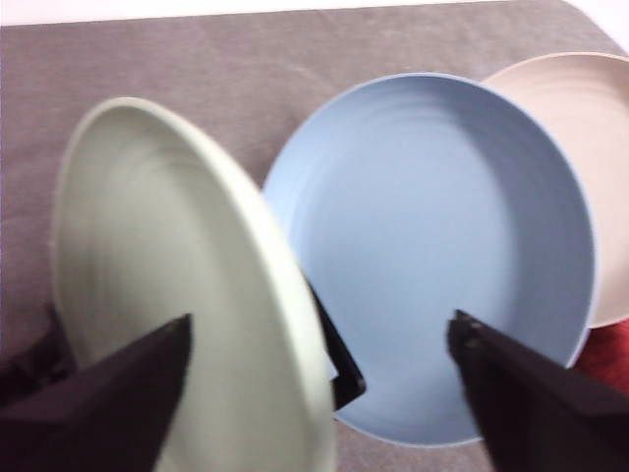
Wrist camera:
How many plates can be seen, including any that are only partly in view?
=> There are three plates.
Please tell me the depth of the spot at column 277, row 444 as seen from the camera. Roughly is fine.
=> 14 cm
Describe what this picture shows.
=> A pale green plate is tilted up close to the camera, with a blue plate and a partly visible pale pink plate on a grey-brown surface beside it, and dark blurry gripper fingers at the bottom.
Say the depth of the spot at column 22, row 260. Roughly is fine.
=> 29 cm
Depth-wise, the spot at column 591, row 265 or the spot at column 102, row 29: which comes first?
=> the spot at column 591, row 265
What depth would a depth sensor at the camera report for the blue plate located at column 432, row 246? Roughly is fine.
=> 24 cm
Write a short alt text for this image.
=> Wrist-camera view of pastel green, blue and pink plates on a grey-brown surface.
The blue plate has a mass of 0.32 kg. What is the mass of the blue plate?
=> The blue plate has a mass of 0.32 kg.
